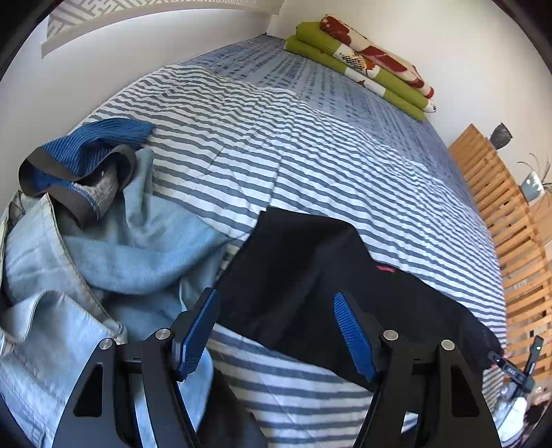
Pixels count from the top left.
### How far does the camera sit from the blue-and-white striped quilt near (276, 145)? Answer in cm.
About 37.7 cm.

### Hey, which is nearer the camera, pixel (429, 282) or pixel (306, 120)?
Pixel (429, 282).

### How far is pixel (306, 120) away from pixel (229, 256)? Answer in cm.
About 37.7 cm.

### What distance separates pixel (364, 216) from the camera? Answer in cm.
About 36.0 cm.

